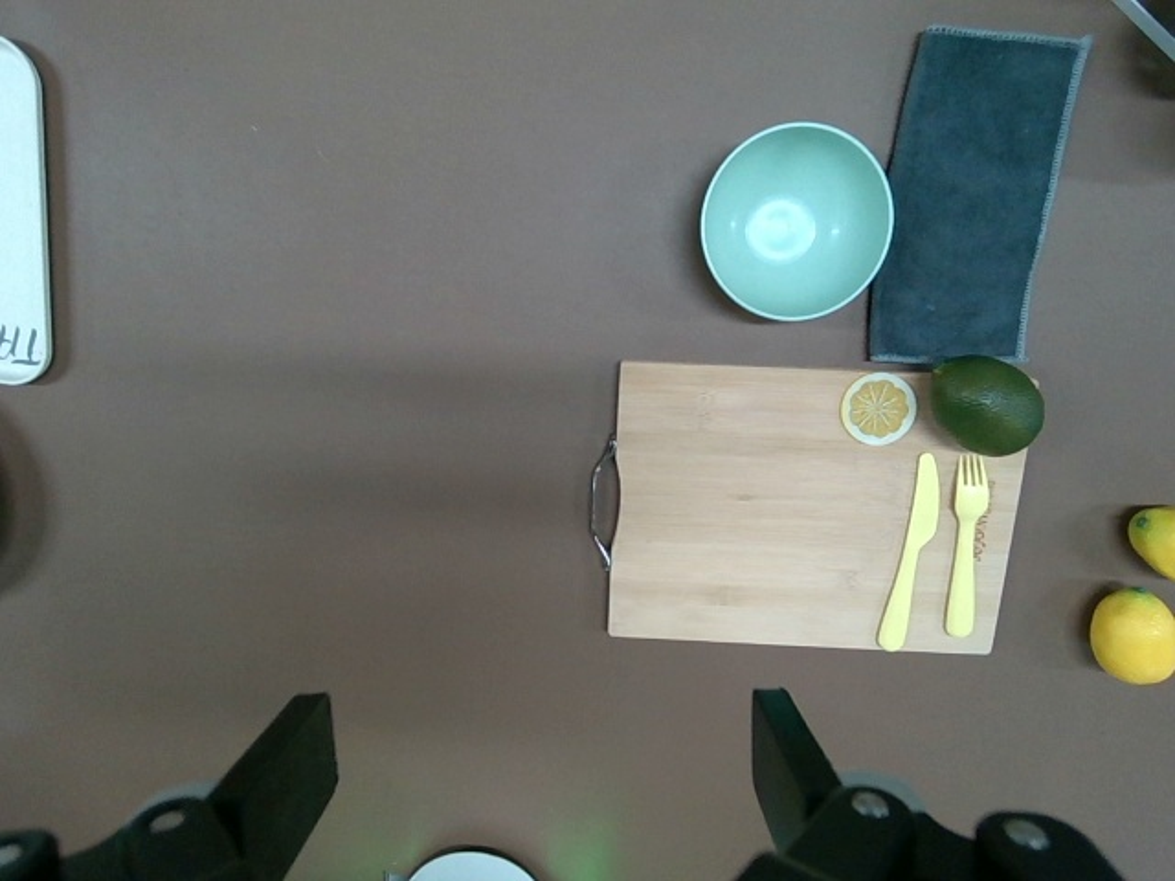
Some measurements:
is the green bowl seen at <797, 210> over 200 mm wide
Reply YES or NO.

NO

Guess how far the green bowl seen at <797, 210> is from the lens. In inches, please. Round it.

Approximately 21 in

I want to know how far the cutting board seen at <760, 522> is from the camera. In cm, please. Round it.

Approximately 58 cm

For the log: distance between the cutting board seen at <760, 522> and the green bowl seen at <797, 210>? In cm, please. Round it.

Approximately 25 cm

